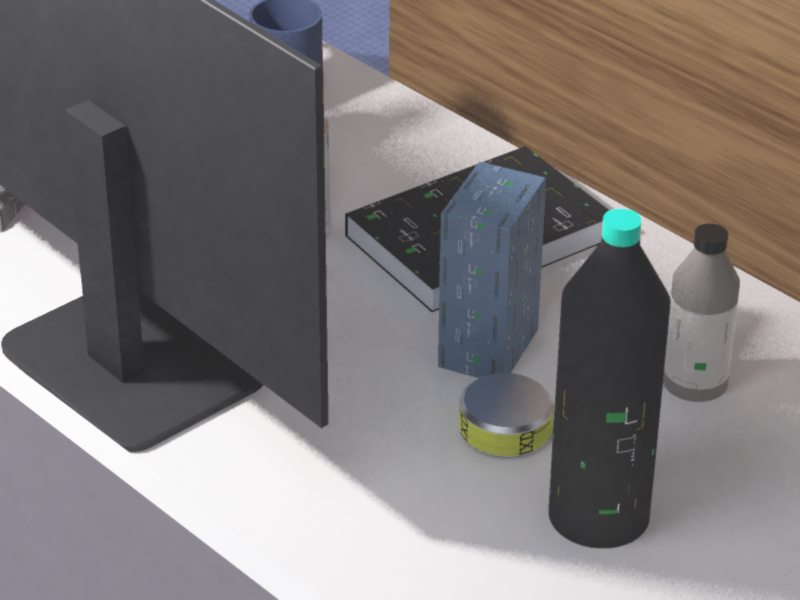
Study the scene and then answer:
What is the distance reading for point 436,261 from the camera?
2224mm

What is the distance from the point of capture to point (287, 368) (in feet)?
6.262

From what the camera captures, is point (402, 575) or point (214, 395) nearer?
point (402, 575)

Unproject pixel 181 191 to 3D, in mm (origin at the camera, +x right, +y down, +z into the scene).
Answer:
(-185, -92, 1925)

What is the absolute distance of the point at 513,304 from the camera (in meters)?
2.080

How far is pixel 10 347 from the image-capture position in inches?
84.28

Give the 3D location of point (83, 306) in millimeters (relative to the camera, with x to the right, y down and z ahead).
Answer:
(-291, 6, 2097)

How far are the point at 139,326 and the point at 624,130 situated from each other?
29.24 inches

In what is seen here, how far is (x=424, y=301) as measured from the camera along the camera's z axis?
7.264ft

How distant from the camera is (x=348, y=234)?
2303mm

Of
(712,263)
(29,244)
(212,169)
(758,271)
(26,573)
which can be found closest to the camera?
(26,573)

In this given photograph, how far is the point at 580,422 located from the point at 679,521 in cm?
16.5

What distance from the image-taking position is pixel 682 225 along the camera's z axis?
258.6cm

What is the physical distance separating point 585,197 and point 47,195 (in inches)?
21.69

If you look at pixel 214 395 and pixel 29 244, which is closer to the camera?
pixel 214 395

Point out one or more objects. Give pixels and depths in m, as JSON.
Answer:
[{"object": "monitor", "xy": [169, 209], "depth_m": 1.954}, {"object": "can", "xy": [506, 415], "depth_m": 2.027}]

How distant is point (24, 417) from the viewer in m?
1.600

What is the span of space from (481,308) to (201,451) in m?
0.285
